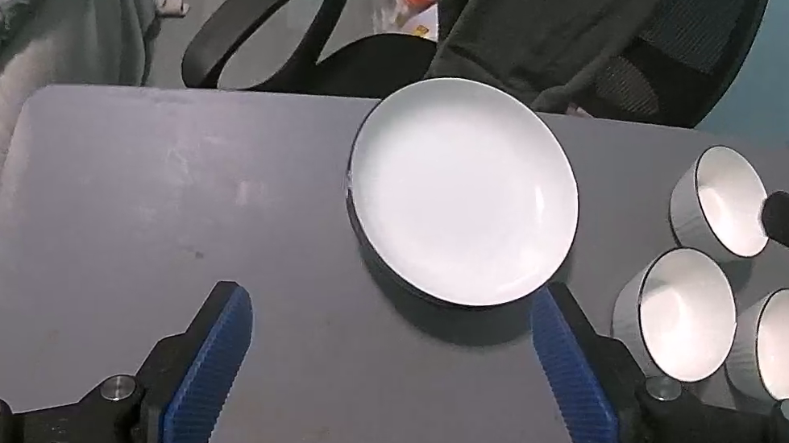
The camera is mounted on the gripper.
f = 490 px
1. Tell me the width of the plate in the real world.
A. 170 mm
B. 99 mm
A
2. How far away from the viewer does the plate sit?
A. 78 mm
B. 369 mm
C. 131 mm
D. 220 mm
B
